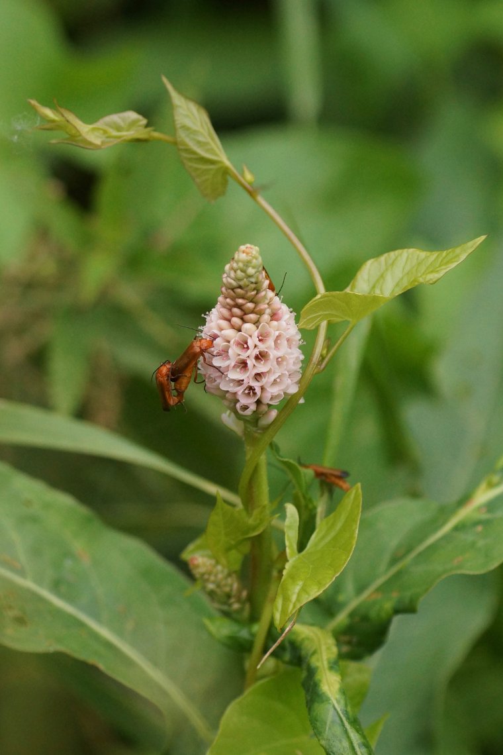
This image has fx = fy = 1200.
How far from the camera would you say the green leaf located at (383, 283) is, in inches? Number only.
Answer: 7.1
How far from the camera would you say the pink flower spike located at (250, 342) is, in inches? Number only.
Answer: 6.9
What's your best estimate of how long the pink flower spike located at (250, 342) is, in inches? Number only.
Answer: 1.1
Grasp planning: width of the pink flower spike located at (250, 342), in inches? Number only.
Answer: 0.5
